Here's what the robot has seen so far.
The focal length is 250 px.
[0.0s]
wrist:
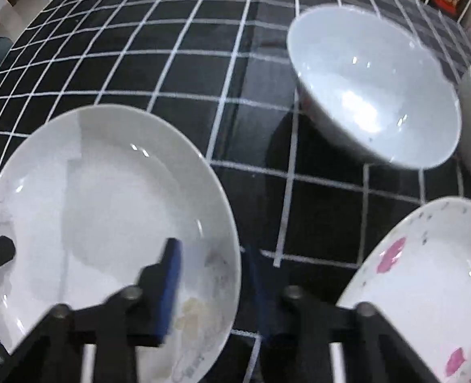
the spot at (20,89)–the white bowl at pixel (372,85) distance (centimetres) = 29.9
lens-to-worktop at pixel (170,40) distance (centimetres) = 16.0
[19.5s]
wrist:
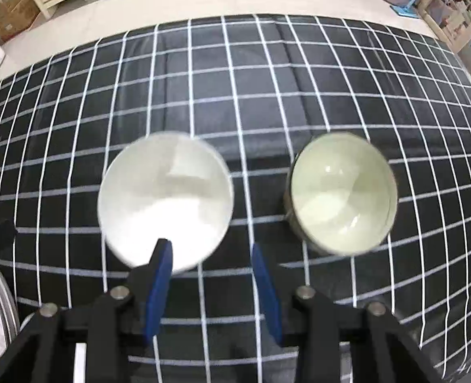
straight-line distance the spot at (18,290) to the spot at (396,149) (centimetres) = 47.0
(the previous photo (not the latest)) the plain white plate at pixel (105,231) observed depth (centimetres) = 11.9
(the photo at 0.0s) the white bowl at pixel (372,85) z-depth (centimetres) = 12.9
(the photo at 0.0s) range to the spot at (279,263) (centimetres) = 11.6
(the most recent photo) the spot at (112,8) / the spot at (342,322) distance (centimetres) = 134.2
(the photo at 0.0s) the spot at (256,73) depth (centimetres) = 14.8
